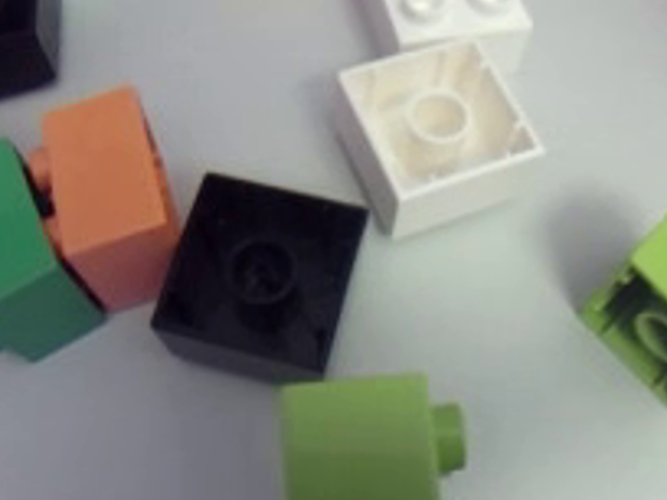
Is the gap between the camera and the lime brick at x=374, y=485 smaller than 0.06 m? Nope.
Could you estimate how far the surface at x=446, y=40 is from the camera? 15.8 cm.
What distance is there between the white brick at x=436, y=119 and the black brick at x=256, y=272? 4.9 cm.
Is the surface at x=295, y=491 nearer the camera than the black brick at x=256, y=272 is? Yep.
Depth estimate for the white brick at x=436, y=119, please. 15.1 cm.
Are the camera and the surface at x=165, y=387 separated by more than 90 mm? Yep.
